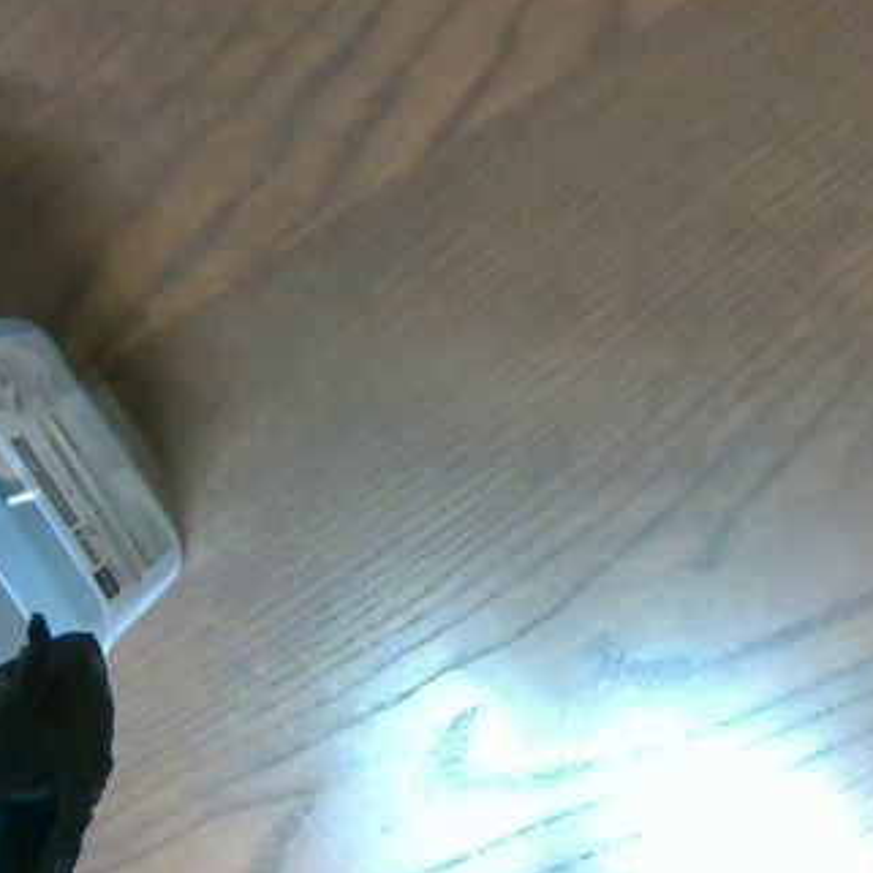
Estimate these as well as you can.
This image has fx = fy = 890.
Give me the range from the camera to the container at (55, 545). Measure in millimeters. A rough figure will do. 245
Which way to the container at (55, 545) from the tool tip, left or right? left
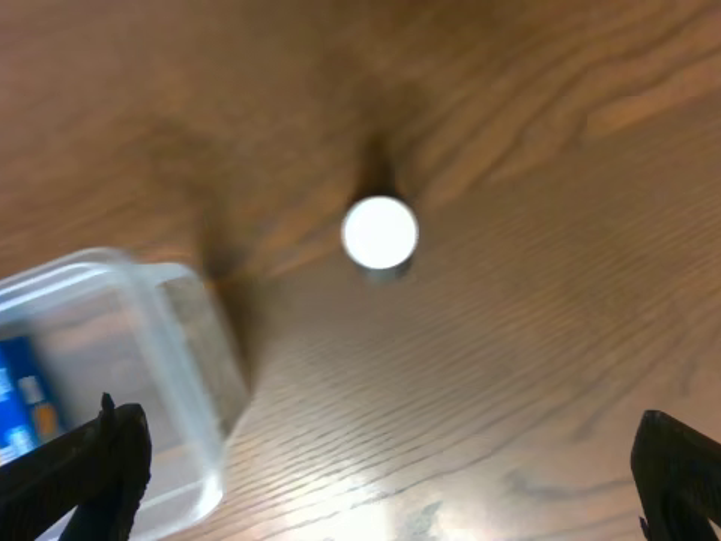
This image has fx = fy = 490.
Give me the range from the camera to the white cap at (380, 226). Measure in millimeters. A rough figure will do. 200
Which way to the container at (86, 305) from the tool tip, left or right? left
